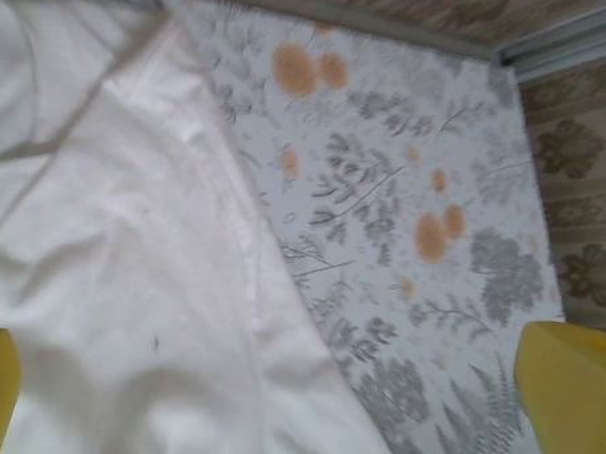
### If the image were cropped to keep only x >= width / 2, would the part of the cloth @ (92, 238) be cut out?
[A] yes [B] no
A

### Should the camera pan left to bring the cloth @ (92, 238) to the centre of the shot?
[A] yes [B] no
A

